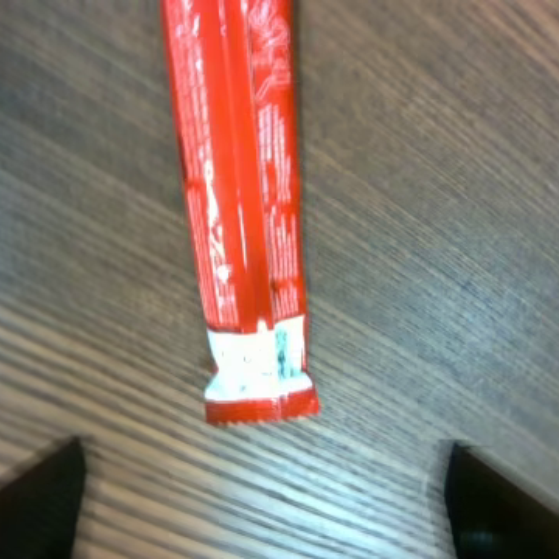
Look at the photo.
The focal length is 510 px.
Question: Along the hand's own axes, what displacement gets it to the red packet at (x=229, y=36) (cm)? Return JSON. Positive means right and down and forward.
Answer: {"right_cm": -0.8, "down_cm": -7.4, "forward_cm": 4.9}

